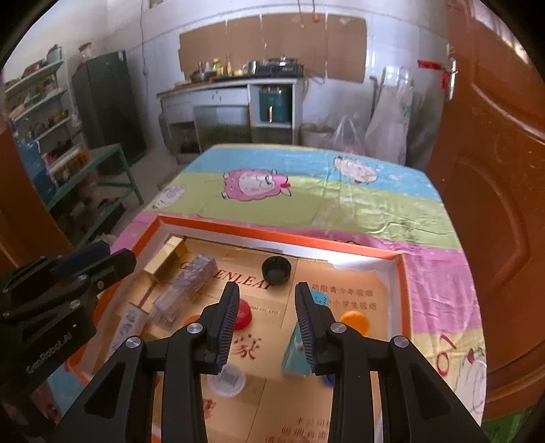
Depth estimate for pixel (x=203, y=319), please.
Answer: 3.4 inches from the camera.
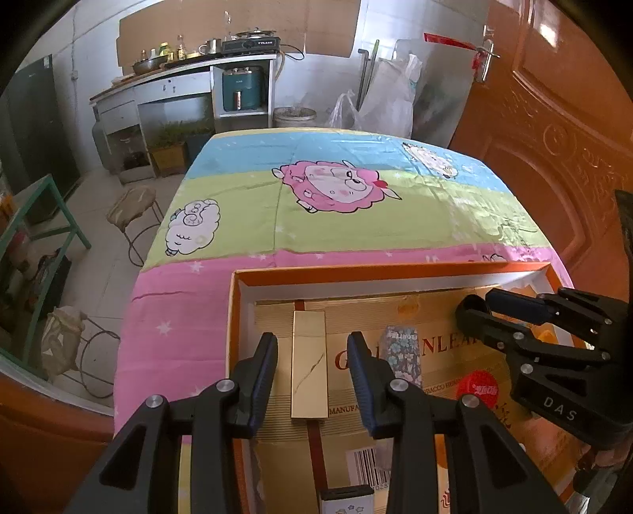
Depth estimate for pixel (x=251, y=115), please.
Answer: 46.1 inches from the camera.
